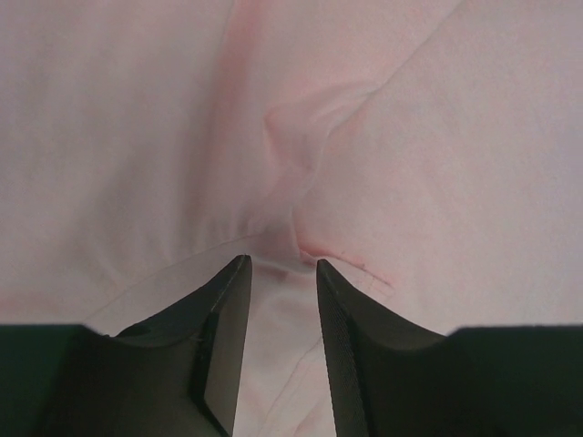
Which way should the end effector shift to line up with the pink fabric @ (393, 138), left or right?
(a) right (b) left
a
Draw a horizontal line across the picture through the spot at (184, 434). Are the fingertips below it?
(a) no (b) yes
a
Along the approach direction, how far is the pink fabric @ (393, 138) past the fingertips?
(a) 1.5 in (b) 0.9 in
a
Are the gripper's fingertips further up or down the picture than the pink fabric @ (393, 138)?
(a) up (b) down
b
